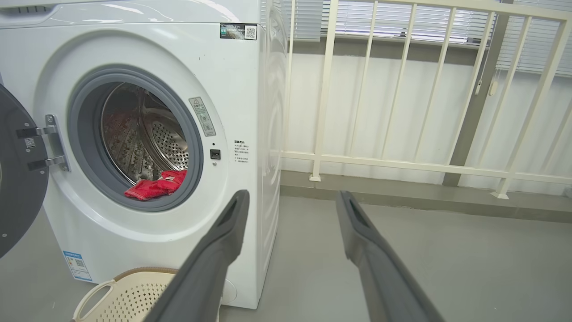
[INFO] depth of the spot at <67, 175>: 54.1cm
[INFO] the spot at <60, 282> vs the spot at <317, 109> farther: the spot at <317, 109>
[INFO] camera range to the spot at <450, 122>: 131.3cm
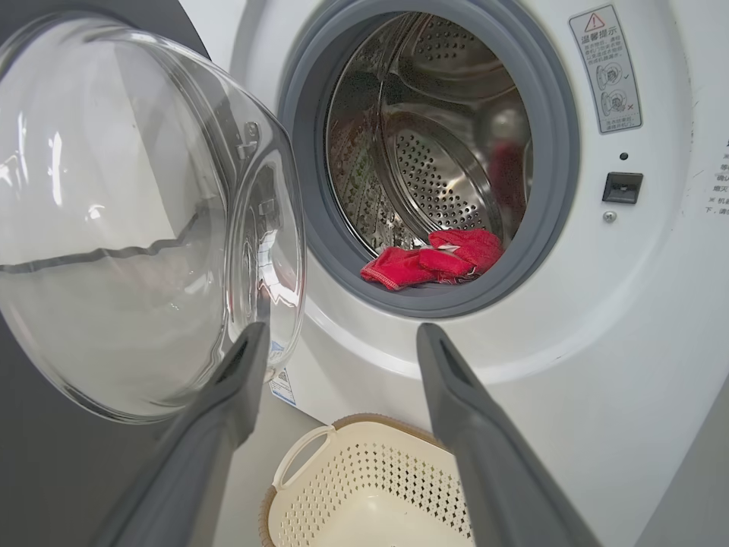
[INFO] depth of the spot at <550, 439>: 38.7cm
[INFO] the spot at <375, 352> vs the spot at <33, 217> farther: the spot at <375, 352>
[INFO] camera range to the spot at <639, 260>: 29.7cm
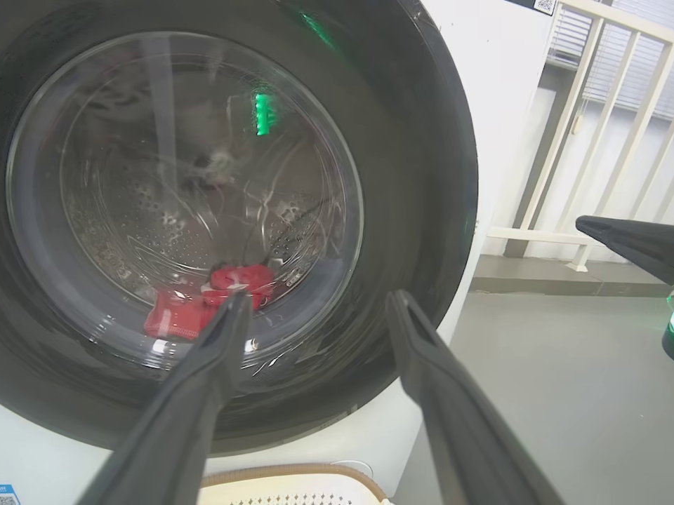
[INFO] depth of the spot at <656, 416>: 86.6cm
[INFO] the spot at <368, 367> vs the spot at <374, 449> farther: the spot at <374, 449>
[INFO] camera range to the spot at <566, 447>: 73.1cm
